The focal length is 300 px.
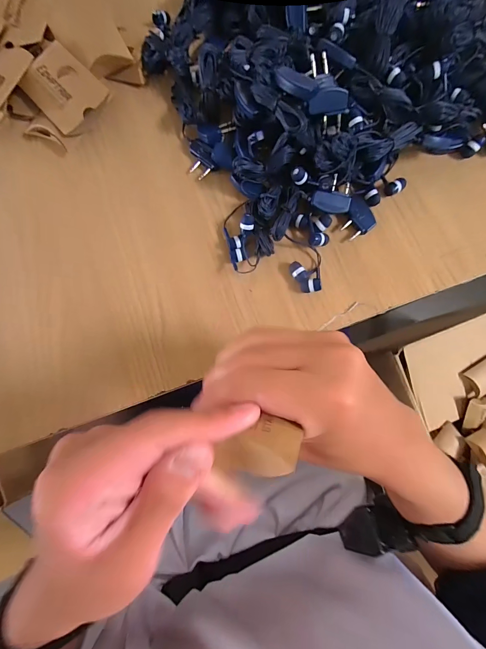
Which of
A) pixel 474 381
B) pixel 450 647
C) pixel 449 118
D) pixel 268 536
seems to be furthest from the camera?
pixel 474 381

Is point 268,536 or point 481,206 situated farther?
point 268,536

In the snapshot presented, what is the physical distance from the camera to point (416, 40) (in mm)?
258

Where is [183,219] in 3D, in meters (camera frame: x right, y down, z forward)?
(-0.057, -0.100, 0.290)

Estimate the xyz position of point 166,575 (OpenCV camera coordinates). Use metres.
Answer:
(-0.085, 0.277, 0.335)

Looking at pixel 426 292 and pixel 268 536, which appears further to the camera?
pixel 268 536

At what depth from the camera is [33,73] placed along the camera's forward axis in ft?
0.940

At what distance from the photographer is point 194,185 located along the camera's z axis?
0.296m

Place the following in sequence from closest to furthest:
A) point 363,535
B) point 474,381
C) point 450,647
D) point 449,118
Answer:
1. point 450,647
2. point 363,535
3. point 449,118
4. point 474,381

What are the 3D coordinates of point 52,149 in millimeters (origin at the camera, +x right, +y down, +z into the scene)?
(-190, -175, 303)

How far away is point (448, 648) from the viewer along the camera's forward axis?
0.172 m

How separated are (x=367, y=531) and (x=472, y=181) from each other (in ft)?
1.078

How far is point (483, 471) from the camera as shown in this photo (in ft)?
1.676

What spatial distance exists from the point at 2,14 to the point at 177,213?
27.4cm

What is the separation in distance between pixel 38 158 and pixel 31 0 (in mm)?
165

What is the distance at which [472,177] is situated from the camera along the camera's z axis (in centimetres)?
29.3

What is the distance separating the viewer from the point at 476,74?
269 mm

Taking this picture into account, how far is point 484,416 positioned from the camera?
537 mm

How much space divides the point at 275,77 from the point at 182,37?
0.136 m

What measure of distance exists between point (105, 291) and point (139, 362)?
7.4 centimetres

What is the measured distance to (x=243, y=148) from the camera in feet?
0.899

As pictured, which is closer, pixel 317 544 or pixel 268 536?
pixel 317 544

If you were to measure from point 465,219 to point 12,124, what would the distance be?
0.462 metres
